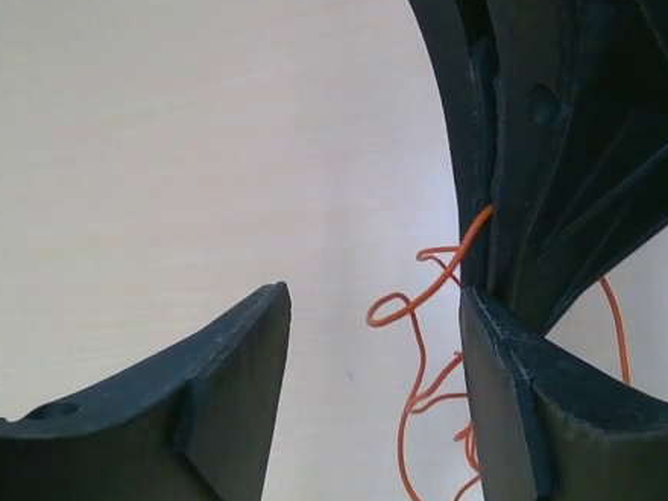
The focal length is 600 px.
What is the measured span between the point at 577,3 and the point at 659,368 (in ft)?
0.772

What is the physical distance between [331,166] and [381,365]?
128mm

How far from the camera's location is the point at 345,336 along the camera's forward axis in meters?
0.342

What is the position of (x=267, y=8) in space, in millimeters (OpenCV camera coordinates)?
(-48, -176, 433)

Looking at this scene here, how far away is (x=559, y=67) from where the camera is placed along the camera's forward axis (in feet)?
0.346

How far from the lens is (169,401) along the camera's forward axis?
0.080 m

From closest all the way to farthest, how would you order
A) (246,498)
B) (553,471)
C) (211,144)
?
(553,471)
(246,498)
(211,144)

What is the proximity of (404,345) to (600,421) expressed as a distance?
0.266m

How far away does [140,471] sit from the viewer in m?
0.067

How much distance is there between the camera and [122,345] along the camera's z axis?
39.7cm

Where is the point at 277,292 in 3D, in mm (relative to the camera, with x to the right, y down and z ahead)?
(-13, 10, 140)

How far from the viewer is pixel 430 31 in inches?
5.17

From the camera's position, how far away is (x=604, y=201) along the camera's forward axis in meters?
0.137

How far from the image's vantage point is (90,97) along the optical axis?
47.3 cm

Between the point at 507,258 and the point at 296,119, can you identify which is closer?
the point at 507,258

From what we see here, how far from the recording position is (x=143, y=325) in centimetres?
39.5

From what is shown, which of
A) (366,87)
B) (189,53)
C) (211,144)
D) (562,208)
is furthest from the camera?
(189,53)

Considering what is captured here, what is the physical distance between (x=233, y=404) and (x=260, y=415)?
0.021m

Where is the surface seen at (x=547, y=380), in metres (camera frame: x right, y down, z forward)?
(0.031, 0.019, 0.083)

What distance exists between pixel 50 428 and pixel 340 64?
361 millimetres

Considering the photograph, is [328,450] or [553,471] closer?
[553,471]

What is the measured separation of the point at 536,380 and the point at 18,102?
20.59 inches

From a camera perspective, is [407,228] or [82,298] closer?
[407,228]
